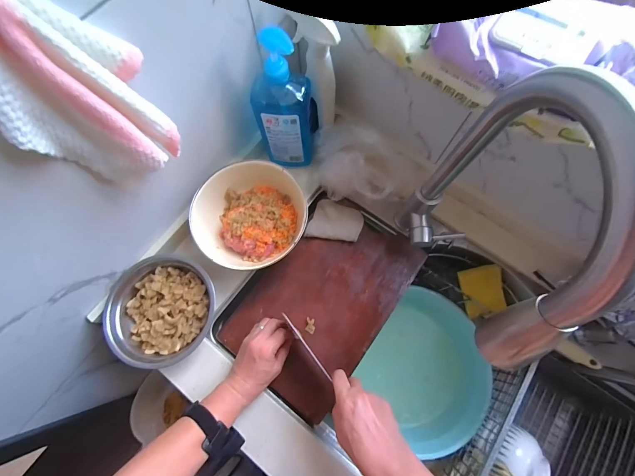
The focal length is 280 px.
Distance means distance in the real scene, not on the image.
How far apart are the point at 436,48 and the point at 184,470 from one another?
0.58 meters

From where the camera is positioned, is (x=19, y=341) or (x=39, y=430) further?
(x=39, y=430)

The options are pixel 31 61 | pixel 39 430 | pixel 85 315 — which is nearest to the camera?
pixel 31 61

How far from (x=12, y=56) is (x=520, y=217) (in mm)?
684

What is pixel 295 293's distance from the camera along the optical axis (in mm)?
544

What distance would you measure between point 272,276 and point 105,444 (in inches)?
27.66

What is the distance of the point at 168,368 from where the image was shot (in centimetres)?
47.8

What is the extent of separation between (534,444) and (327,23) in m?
0.78

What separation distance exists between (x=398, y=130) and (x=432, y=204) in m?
0.17

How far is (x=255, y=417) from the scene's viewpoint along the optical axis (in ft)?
1.51

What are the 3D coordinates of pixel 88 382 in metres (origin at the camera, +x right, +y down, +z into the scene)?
(-0.495, 0.311, 0.606)

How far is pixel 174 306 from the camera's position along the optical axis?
491 millimetres

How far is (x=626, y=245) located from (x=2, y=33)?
439 millimetres

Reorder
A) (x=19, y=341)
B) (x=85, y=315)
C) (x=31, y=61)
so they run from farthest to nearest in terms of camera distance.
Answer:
(x=85, y=315) > (x=19, y=341) > (x=31, y=61)

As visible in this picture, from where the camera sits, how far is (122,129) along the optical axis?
291mm

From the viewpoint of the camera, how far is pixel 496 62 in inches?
11.90

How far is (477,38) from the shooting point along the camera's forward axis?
0.991 ft

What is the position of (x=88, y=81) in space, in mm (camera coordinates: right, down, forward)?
(-204, -140, 251)

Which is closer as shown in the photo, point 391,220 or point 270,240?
point 270,240

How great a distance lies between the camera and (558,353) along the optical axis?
0.52m

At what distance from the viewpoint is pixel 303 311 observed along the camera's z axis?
532 millimetres

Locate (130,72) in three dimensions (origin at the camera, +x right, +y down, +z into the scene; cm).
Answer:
(-19.5, -17.3, 29.4)
